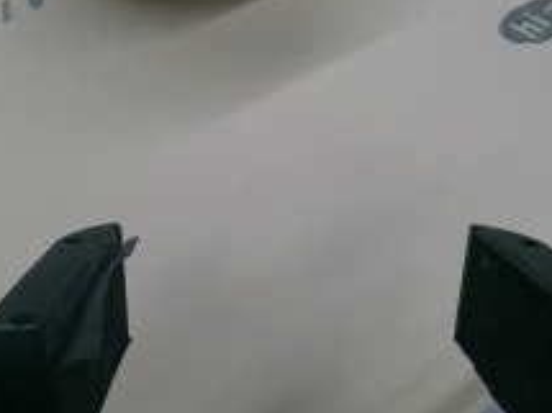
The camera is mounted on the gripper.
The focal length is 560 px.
Point (252, 396) is it farther from camera than point (388, 147)?
Answer:
no
How far is point (311, 34) from me, looking through this camera, in inches?
Answer:
8.3 inches
Which is farther away in this picture, point (419, 298) or point (55, 314)?
Answer:
point (419, 298)
Need depth of point (442, 206) from the camera. Give it in inches.
Answer:
6.7 inches
